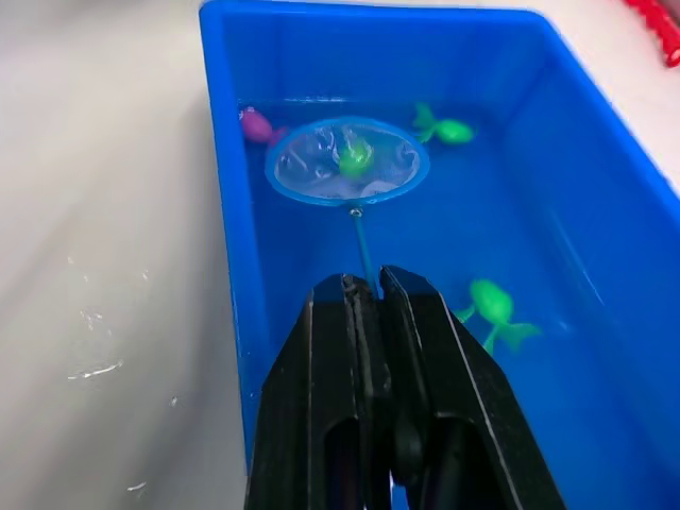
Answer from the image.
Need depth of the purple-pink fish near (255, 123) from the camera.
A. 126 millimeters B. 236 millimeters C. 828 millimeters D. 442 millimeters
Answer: B.
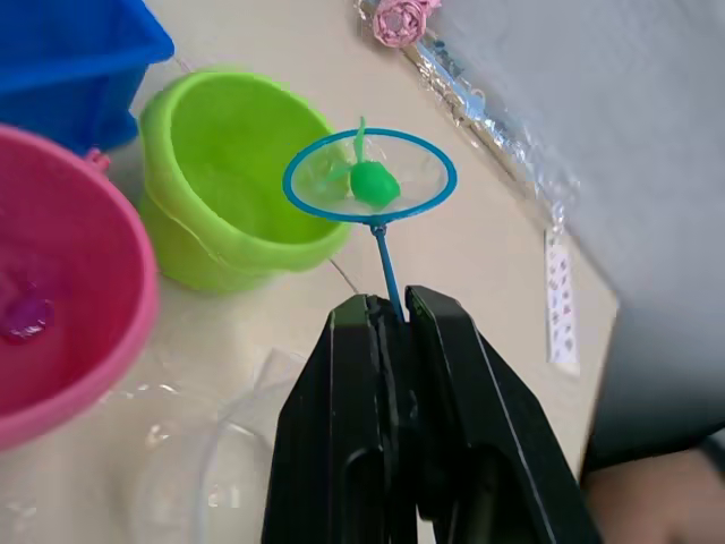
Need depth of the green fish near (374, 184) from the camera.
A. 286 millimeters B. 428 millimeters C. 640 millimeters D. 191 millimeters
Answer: D.
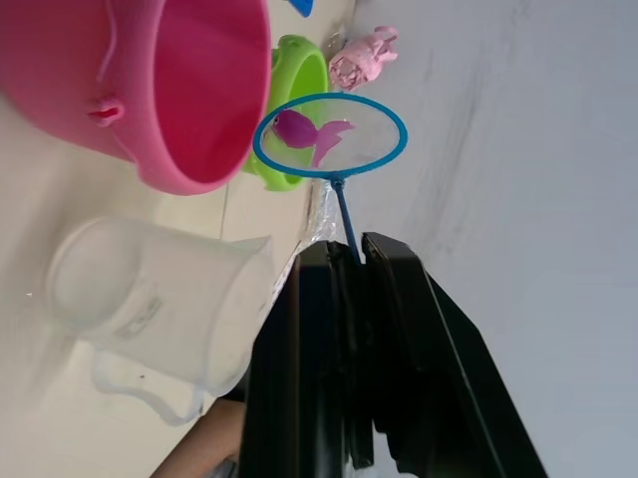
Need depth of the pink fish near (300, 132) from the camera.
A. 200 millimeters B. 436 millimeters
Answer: A.
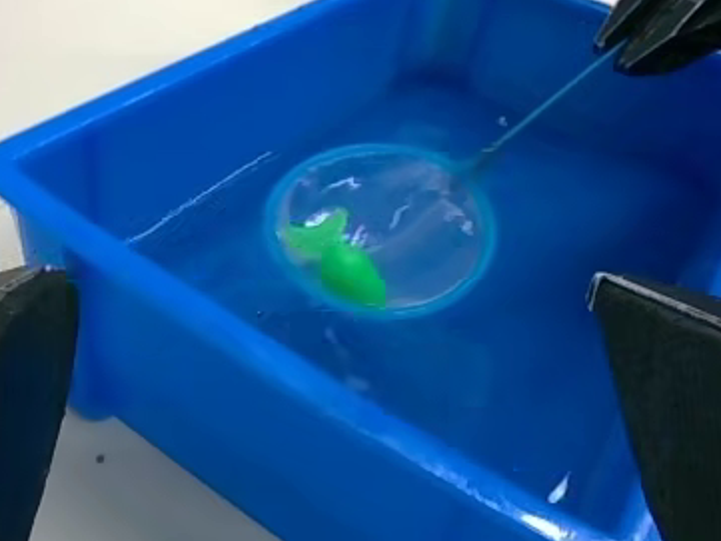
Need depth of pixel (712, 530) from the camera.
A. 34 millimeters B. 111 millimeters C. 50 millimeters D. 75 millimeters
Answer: D.
